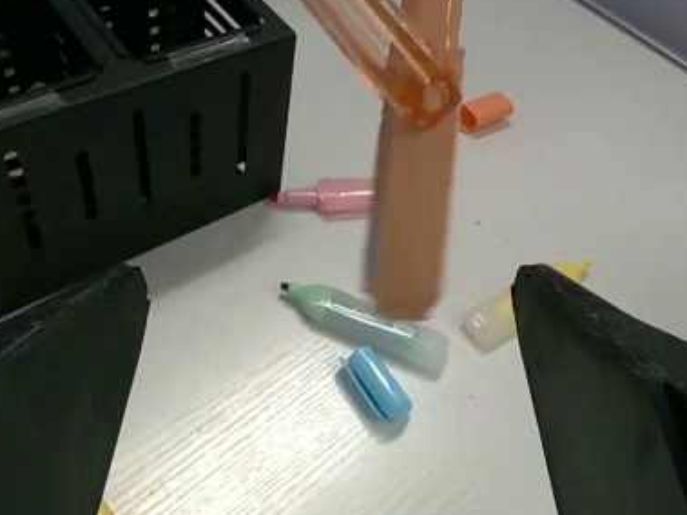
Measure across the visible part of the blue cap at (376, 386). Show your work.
Real span ≈ 4.3 cm
Edge pixels: (352, 352), (400, 420)
Span in pixels = √((400 - 352)² + (420 - 352)²) = 83 px
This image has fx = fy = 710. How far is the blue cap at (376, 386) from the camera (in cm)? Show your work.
Distance = focal length · real span / span in pixels = 710 · 4.3 / 83 = 36.8 cm
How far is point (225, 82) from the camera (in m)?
0.371
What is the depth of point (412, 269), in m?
0.125
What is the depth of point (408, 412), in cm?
38.2
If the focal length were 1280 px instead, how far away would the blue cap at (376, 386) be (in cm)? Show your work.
Distance = focal length · real span / span in pixels = 1280 · 4.3 / 83 = 66.3 cm
